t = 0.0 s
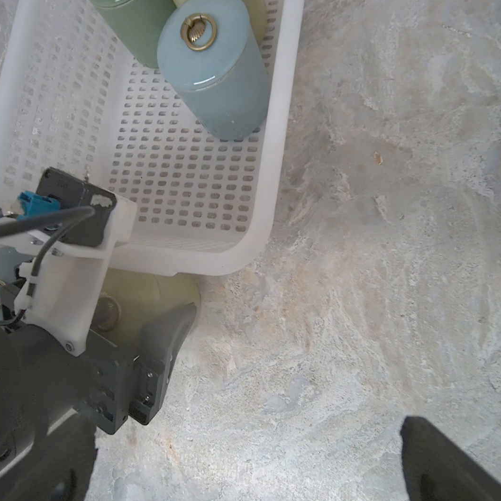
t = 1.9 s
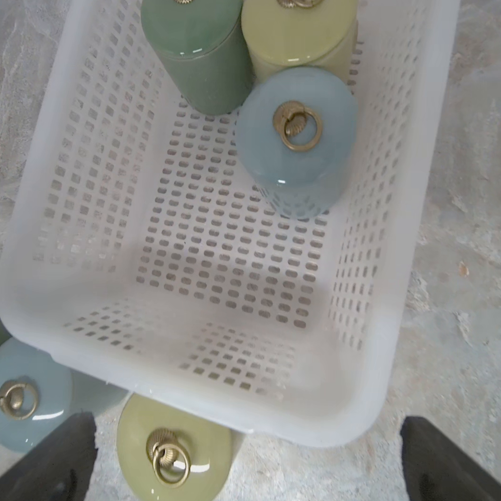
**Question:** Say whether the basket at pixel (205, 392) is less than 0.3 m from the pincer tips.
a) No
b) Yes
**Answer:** b

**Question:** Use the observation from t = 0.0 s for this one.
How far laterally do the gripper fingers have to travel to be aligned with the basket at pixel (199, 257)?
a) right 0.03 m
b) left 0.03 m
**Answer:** b

